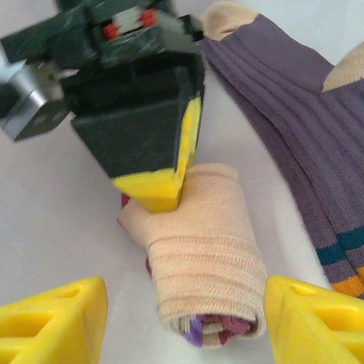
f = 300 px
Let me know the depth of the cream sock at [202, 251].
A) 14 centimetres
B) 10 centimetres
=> A
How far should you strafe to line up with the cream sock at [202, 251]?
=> 1 centimetre to the right
